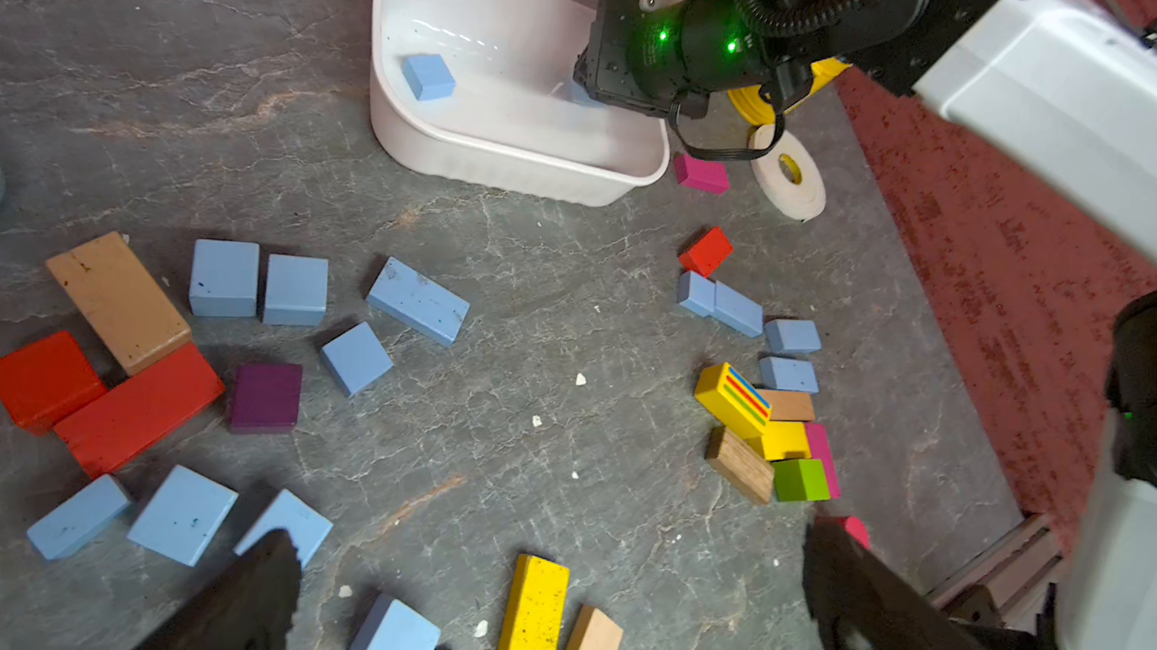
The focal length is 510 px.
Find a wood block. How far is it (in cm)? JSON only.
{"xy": [108, 284], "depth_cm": 24.1}
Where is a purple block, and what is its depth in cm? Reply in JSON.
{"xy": [265, 391], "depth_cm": 25.7}
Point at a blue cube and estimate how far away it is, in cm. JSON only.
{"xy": [72, 524], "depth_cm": 20.6}
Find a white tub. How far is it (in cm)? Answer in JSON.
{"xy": [519, 78], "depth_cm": 46.6}
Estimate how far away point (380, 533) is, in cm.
28.5
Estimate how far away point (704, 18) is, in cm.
29.3
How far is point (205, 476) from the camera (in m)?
0.256
